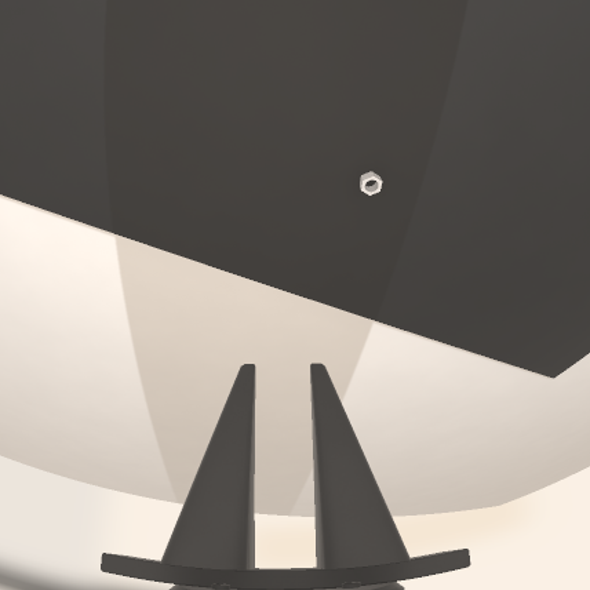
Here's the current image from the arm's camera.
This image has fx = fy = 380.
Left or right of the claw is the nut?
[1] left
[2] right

[2]

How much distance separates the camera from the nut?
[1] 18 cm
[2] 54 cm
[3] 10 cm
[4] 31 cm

[1]

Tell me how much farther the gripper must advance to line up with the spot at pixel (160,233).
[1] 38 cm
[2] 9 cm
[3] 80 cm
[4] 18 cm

[2]

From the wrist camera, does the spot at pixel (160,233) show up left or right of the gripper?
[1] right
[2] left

[2]

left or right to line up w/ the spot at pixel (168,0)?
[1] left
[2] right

[1]

